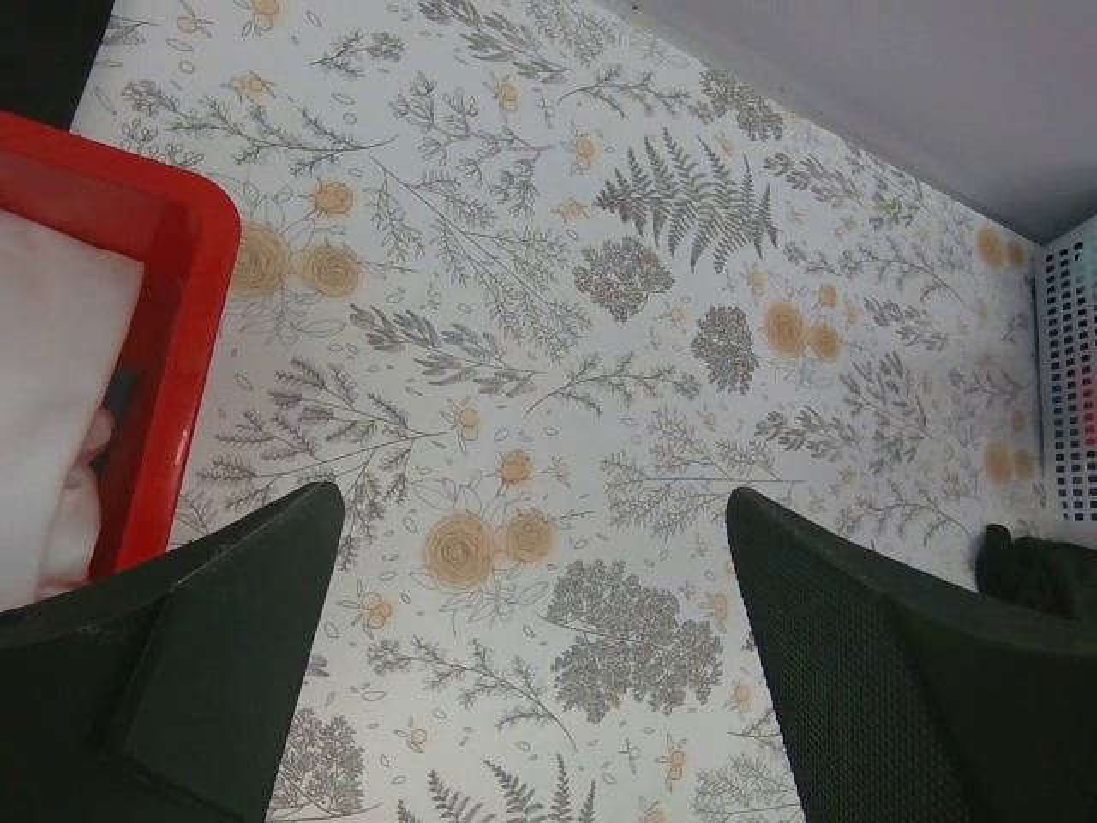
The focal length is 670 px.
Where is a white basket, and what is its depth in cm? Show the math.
Position in the image: (1065, 266)
Endpoints: (1065, 235), (1065, 539)
Span in the image = 539 − 235 = 304 px
Actual span ≈ 27.6 cm
Depth = focal length × actual span / span in the image = 670 × 27.6 / 304 = 60.8 cm
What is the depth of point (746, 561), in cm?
13.5
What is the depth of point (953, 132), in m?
0.566
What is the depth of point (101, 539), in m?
0.248
